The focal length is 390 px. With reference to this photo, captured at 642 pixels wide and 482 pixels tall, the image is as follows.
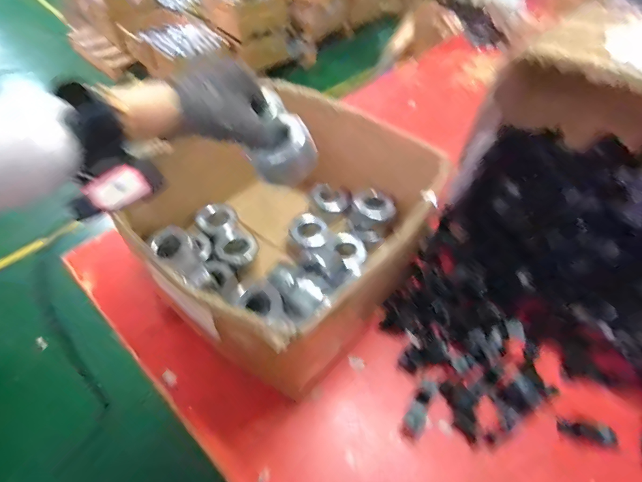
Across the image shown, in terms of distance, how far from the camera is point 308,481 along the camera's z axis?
0.437m

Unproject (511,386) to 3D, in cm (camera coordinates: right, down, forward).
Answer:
(22.7, 17.3, 47.7)

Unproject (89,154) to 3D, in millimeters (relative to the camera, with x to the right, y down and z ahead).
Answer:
(-174, -65, 284)

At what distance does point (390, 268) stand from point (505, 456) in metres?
0.251

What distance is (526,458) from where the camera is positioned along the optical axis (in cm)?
42.9

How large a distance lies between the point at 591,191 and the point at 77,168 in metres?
0.632

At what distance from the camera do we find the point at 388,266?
55.7 cm

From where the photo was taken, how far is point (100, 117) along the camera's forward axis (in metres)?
0.273

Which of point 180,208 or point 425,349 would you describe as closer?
point 425,349

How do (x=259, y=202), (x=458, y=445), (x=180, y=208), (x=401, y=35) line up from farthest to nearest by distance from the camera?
(x=401, y=35) → (x=259, y=202) → (x=180, y=208) → (x=458, y=445)

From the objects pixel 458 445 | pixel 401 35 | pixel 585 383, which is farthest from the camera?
pixel 401 35

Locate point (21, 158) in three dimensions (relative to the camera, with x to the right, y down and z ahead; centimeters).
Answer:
(-19.2, -5.3, 24.2)

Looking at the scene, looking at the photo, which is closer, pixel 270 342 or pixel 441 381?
pixel 270 342

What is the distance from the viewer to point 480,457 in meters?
0.441

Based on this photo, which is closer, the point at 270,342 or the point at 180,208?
the point at 270,342

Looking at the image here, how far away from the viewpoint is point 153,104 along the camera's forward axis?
293mm

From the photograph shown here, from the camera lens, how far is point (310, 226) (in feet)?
1.956

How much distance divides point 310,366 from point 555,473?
0.924ft

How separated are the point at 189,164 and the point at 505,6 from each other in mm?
1013

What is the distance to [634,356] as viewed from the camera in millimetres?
497

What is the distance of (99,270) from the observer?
604 millimetres

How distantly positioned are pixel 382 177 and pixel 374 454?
37.6 centimetres
